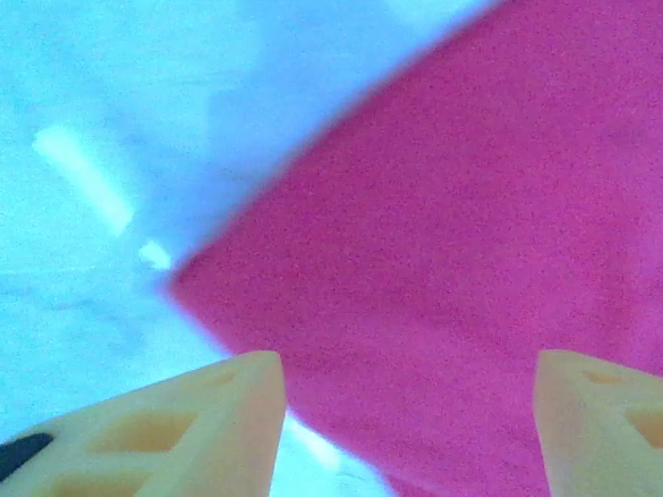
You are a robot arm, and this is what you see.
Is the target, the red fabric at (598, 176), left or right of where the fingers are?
It's right for the red fabric at (598, 176).
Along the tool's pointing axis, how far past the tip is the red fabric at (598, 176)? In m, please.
About 0.058 m.
